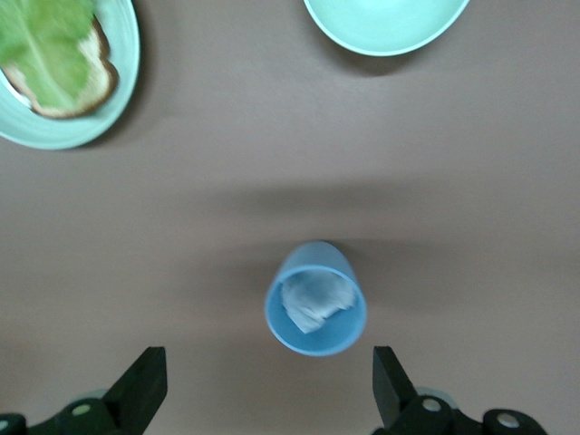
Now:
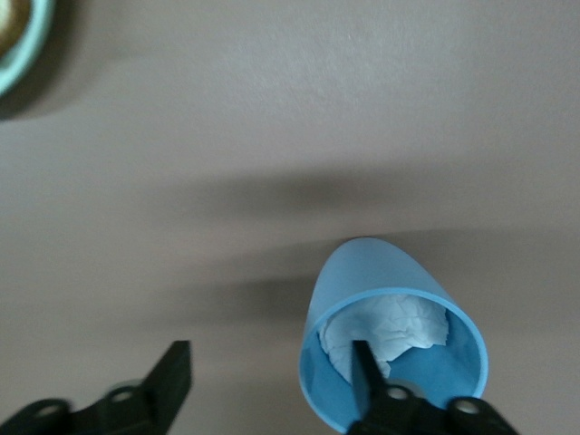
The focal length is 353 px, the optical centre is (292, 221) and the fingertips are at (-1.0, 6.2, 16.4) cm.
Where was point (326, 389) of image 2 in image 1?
[284, 326]
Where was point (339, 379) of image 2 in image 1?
[292, 323]
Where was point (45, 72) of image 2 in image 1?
[121, 121]
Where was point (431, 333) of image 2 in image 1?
[349, 300]
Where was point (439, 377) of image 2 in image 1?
[345, 329]
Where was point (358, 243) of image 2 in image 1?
[313, 243]
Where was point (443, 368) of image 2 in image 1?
[348, 323]
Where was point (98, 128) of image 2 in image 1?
[150, 158]
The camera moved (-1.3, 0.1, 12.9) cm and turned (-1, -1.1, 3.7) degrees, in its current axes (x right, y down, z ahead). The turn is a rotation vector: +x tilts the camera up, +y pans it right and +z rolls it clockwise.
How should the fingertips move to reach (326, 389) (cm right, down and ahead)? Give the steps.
Match in image 1: (284, 326)
Lens distortion: small
Without the rotation = (284, 326) rotated by (1, 1.1, -3.7) degrees = (297, 319)
Parallax in y = 319 - 389 = -70 px
Pixels from centre = 319 - 221 = 98 px
Depth = (focal length * move down - pixels from centre * move ahead) / parallax = (353 * 0.1 - 98 * 12.9) / (-70) = (35.3 - 1264.2) / (-70) = -1228.9 / (-70) = 17.6 cm
Right of the camera = (x - centre x) * depth / focal length = (326 - 292) * 17.6 / 353 = 1.7 cm
Down from the camera = (y - centre y) * depth / focal length = (389 - 221) * 17.6 / 353 = 8.4 cm
From the fingertips = (right, down, depth) - fingertips = (1.7, 8.4, 17.6) - (-1.0, 6.2, 16.4) = (2.7, 2.2, 1.2) cm
Between the fingers? no
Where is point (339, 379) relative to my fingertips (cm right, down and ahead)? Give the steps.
Match in image 1: (292, 323)
Lens distortion: small
Without the rotation = (292, 323) rotated by (1, 1.1, -3.7) degrees = (305, 316)
Parallax in y = 316 - 379 = -63 px
Pixels from centre = 316 - 221 = 95 px
Depth = (focal length * move down - pixels from centre * move ahead) / parallax = (353 * 0.1 - 95 * 12.9) / (-63) = (35.3 - 1225.5) / (-63) = -1190.2 / (-63) = 18.9 cm
Right of the camera = (x - centre x) * depth / focal length = (339 - 292) * 18.9 / 353 = 2.5 cm
Down from the camera = (y - centre y) * depth / focal length = (379 - 221) * 18.9 / 353 = 8.5 cm
From the fingertips = (right, down, depth) - fingertips = (2.5, 8.5, 18.9) - (-1.0, 6.2, 16.4) = (3.5, 2.3, 2.5) cm
Between the fingers? no
